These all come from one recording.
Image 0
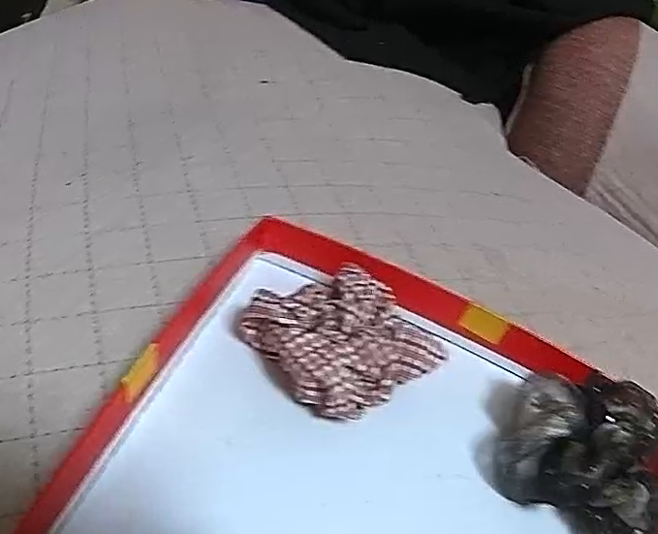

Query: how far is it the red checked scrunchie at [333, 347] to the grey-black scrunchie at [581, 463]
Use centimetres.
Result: 12.3 centimeters.
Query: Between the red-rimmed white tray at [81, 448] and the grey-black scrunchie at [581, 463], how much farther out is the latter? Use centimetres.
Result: 4.6 centimeters.
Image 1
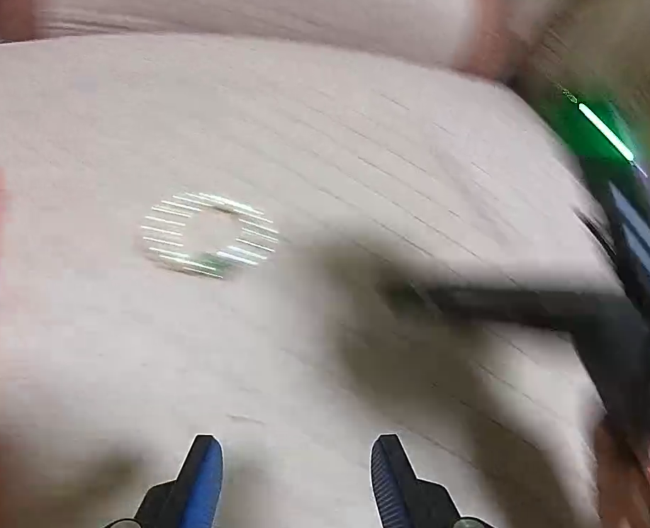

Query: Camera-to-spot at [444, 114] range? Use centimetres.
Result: 48.7 centimeters.
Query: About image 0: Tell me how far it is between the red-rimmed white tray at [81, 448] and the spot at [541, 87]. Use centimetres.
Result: 62.9 centimeters.
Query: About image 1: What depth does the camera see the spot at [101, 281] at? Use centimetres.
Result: 20.8 centimeters.
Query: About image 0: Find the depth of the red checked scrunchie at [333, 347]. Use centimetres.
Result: 26.2 centimeters.
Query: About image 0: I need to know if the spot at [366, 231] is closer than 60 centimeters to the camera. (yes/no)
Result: Yes.
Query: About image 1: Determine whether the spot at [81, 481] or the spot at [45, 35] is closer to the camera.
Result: The spot at [81, 481].
